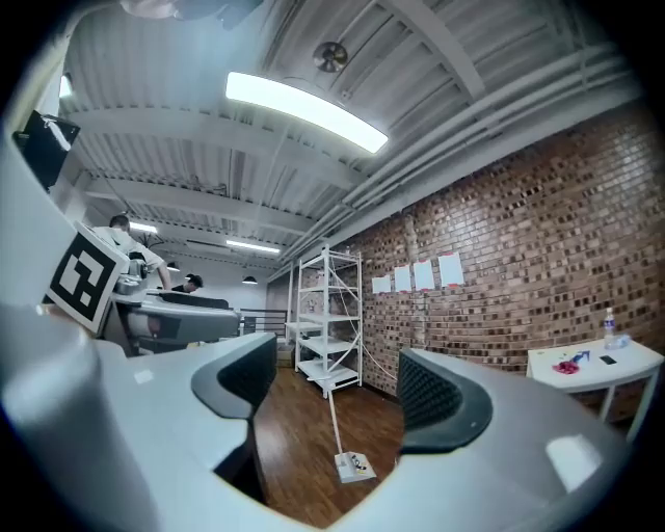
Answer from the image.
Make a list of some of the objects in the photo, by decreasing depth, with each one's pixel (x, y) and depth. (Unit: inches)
1. white metal shelf: [303, 326], 105.6 in
2. white metal shelf: [334, 345], 81.9 in
3. white paper sheet: [379, 285], 78.3 in
4. white metal shelf: [318, 318], 78.1 in
5. white metal shelf: [341, 376], 73.7 in
6. white paper sheet: [402, 274], 67.6 in
7. white paper sheet: [424, 278], 58.5 in
8. white paper sheet: [451, 270], 49.6 in

